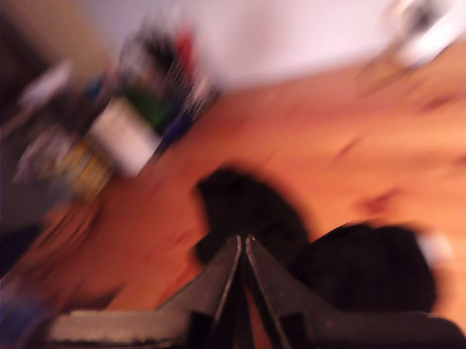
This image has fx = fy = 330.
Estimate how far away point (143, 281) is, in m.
0.55
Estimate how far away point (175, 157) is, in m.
0.87
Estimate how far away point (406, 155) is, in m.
0.48
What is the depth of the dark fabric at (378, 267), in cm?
34.9
